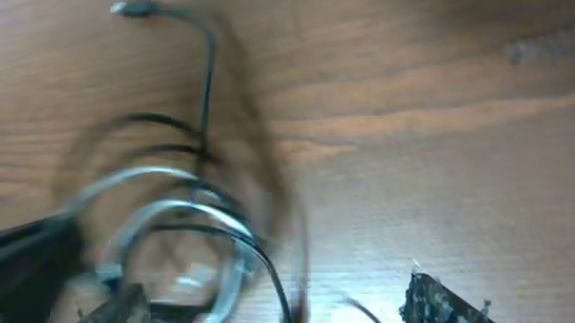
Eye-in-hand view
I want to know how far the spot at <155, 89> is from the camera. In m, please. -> It's 0.341 metres away.
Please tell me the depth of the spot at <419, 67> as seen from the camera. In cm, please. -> Approximately 27.3 centimetres.
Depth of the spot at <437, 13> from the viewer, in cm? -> 27.0 centimetres from the camera.
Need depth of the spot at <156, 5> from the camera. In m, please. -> It's 0.343 metres away.
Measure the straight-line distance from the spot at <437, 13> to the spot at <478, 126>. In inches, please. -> Around 3.1 inches, point to point.
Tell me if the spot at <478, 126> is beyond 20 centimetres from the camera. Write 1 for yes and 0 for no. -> 1
